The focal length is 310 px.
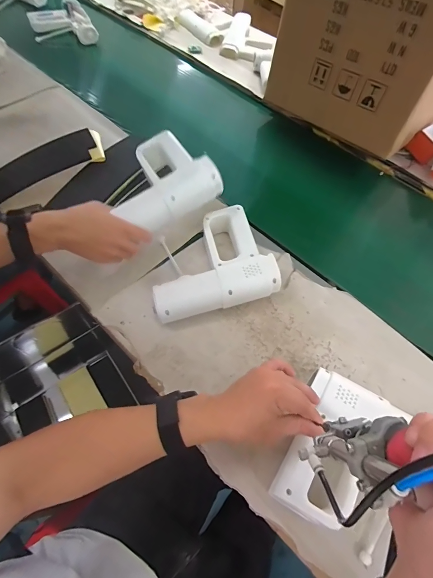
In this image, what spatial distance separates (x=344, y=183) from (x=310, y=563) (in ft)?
2.724

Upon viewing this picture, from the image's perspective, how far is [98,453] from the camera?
12.95 inches

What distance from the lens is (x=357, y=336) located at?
1.736ft

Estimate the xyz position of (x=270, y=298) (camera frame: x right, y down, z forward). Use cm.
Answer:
(9.7, 1.7, 55.4)

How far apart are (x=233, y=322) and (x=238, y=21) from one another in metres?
1.169

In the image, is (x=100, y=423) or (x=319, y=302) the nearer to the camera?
(x=100, y=423)

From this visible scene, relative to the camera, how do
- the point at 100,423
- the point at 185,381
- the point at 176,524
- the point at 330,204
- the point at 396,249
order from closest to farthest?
the point at 100,423 < the point at 185,381 < the point at 176,524 < the point at 396,249 < the point at 330,204

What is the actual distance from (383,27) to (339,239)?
0.467 metres

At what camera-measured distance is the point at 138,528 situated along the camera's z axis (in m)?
0.522

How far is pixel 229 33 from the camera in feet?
3.576

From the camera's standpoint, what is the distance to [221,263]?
537 millimetres

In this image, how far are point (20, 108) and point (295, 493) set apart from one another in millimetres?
1074

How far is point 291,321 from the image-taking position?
53.8 centimetres

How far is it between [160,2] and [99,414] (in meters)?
1.539

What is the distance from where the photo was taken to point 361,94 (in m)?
0.690

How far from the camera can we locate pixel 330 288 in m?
0.571

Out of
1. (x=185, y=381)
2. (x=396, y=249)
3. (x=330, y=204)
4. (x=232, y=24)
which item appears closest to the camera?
(x=185, y=381)

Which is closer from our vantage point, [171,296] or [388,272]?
[171,296]

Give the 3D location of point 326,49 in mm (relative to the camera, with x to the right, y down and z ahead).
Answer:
(244, -531, 694)

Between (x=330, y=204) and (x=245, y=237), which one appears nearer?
(x=245, y=237)

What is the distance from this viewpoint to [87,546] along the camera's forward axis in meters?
0.474

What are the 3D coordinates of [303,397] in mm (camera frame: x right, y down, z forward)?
(93, 116, 334)

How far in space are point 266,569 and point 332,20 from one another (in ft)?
3.713
